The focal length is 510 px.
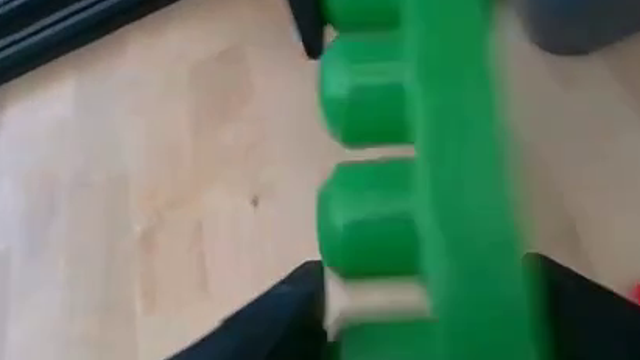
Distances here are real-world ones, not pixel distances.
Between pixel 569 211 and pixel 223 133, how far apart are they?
0.676 feet

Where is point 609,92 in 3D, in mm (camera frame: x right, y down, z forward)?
(143, -43, 238)

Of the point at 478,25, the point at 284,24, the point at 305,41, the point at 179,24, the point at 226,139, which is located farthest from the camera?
the point at 179,24

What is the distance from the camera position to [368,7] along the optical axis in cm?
12.0

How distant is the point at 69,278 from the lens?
32.0 cm

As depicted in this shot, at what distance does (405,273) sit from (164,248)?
0.233 meters

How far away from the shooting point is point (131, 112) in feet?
1.196

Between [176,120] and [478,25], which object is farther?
[176,120]

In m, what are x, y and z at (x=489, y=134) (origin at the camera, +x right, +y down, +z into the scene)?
(0.032, -0.009, 0.094)

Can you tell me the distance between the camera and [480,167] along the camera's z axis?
9.2 centimetres

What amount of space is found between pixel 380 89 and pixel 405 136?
11 mm

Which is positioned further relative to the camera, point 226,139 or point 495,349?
point 226,139

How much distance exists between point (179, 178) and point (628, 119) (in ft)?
0.826

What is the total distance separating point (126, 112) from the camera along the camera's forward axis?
36.7 centimetres

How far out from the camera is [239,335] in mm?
73

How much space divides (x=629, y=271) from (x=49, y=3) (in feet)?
1.532

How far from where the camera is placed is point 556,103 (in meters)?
0.246

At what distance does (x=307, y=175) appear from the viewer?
0.937ft

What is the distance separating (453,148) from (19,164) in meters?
0.379

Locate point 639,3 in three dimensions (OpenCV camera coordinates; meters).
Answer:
(0.154, -0.085, 0.232)

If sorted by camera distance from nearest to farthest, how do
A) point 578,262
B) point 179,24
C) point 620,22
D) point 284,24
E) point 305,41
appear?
point 305,41, point 578,262, point 620,22, point 284,24, point 179,24

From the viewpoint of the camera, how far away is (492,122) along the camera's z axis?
0.095 meters

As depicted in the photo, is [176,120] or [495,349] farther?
[176,120]
